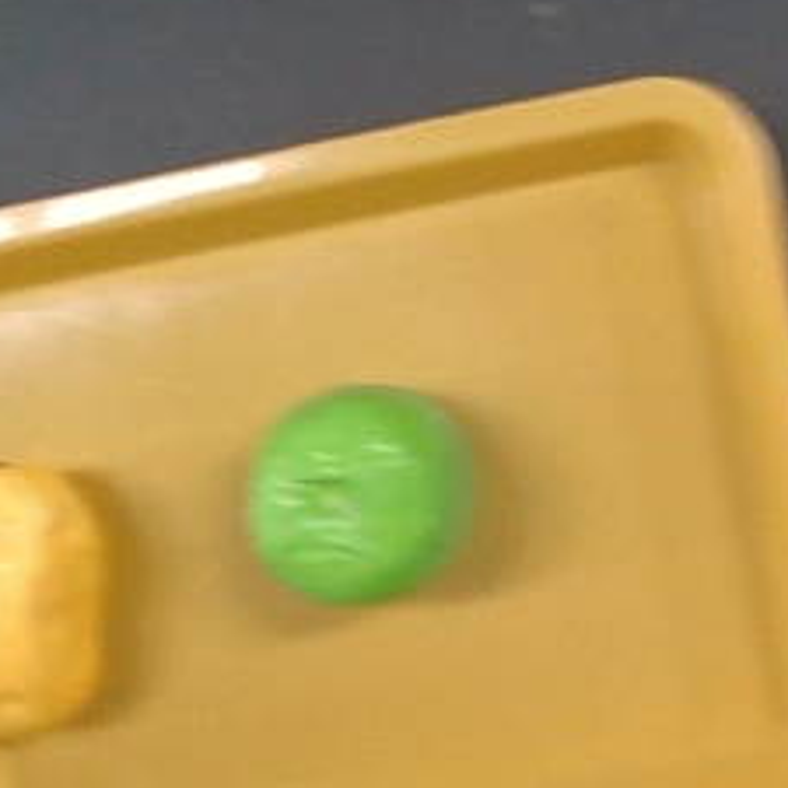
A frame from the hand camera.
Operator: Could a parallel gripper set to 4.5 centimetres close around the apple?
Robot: No
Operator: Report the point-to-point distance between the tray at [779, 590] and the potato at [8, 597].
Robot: 25.5 centimetres
